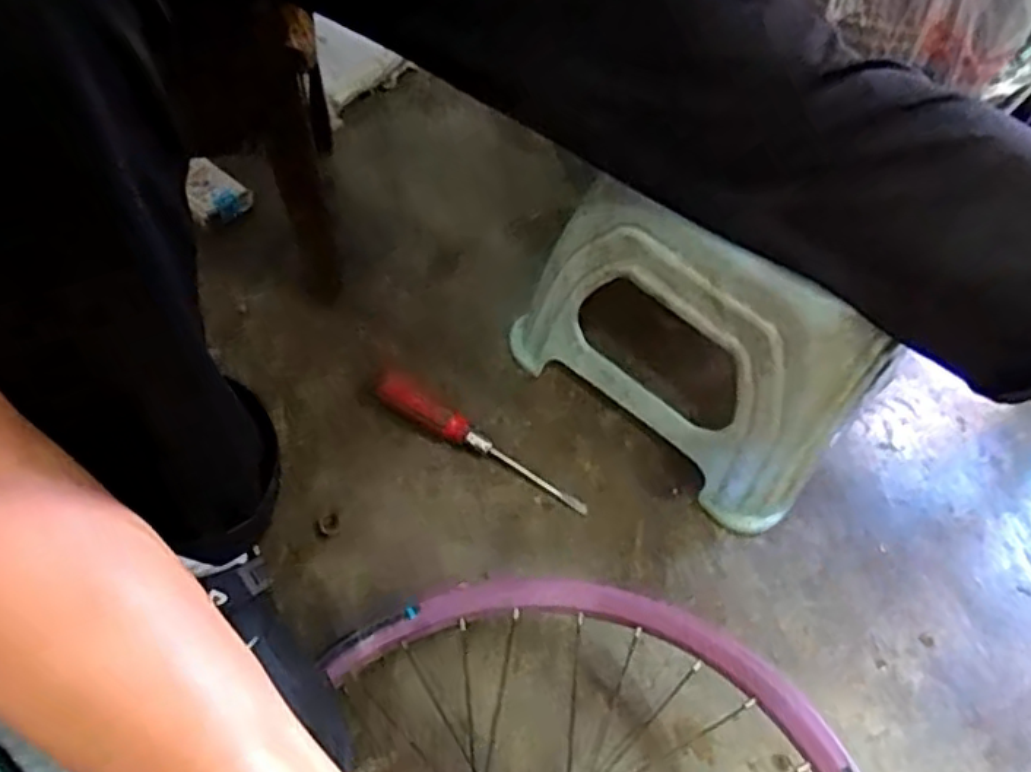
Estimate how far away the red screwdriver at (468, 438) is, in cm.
68.0
